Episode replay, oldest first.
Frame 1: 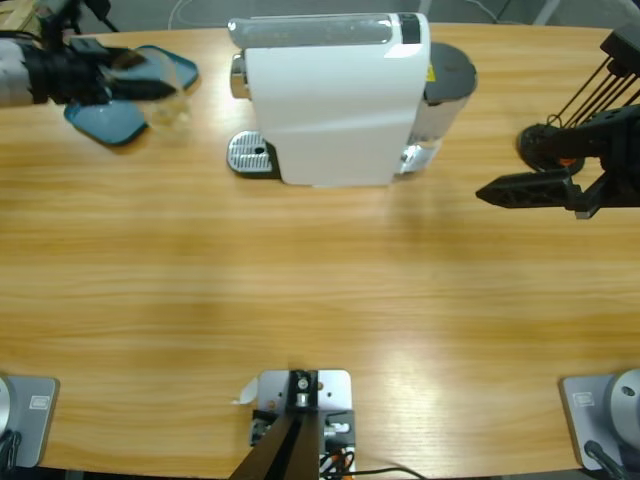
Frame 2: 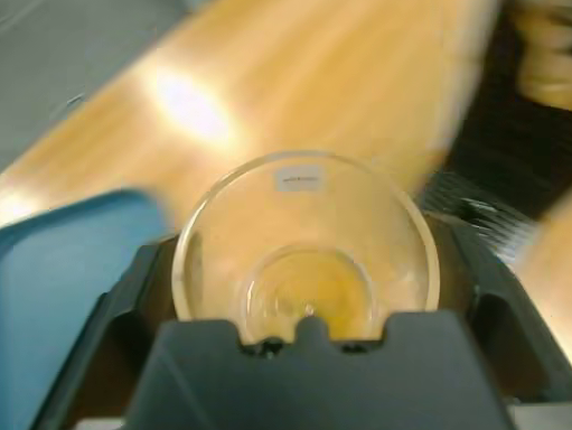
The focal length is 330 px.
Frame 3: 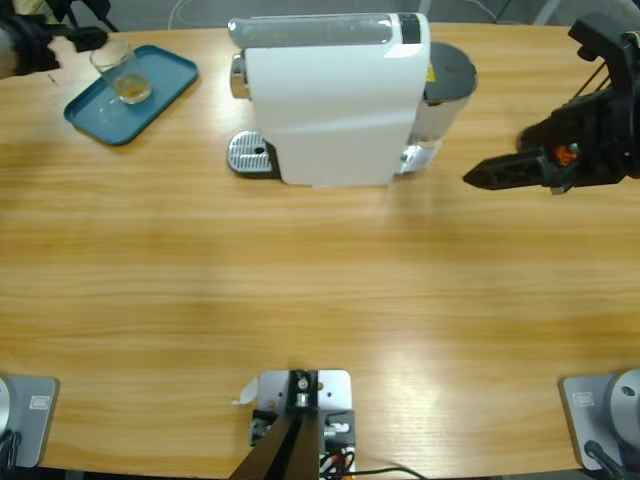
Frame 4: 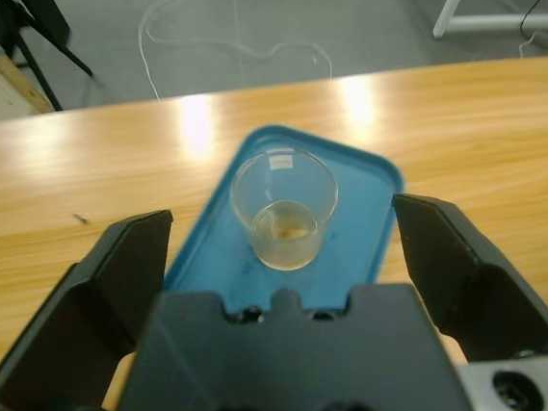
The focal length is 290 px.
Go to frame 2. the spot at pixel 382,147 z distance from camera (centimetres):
30.0
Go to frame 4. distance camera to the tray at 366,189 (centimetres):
28.7
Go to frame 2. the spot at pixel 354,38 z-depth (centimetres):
36.4
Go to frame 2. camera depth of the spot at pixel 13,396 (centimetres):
24.5
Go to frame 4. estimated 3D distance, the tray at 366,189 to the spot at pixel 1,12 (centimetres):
127.3
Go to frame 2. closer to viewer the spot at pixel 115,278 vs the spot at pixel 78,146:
spot at pixel 115,278
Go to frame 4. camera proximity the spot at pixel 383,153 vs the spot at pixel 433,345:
spot at pixel 433,345
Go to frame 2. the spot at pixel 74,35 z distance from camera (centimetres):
172.1
